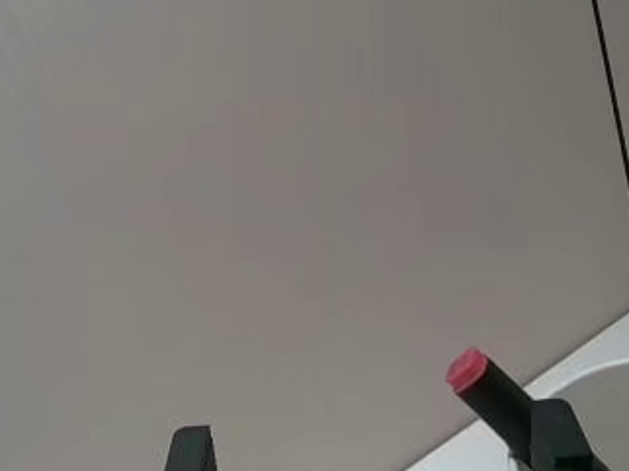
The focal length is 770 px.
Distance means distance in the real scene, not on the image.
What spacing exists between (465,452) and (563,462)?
0.906 feet

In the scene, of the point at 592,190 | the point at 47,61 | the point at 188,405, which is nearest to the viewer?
the point at 47,61

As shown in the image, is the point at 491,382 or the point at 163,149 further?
the point at 163,149

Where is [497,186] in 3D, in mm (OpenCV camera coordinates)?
(101, -27, 423)

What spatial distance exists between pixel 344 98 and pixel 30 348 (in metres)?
0.178

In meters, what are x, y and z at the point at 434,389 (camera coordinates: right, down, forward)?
(0.066, 0.084, 0.425)

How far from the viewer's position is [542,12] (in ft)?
1.376

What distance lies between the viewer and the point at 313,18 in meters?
0.354

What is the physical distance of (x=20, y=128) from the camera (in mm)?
303

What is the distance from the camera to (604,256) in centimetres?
47.3

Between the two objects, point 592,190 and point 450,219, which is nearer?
point 450,219

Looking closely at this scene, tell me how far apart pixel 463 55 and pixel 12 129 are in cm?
22.5

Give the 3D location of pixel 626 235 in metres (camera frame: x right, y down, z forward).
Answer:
(0.197, 0.000, 0.480)

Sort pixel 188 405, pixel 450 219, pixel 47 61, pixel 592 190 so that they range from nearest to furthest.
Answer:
pixel 47 61, pixel 188 405, pixel 450 219, pixel 592 190

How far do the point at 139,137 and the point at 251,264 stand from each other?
78 mm

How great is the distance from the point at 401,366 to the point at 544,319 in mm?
103

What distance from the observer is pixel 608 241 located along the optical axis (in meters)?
0.473

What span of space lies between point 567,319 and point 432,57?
0.187 metres

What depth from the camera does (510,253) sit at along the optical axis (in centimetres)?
43.6

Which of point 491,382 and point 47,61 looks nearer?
point 491,382

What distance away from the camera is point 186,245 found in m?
0.343

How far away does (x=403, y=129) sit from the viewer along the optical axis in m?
0.388

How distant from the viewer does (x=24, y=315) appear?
31.5cm
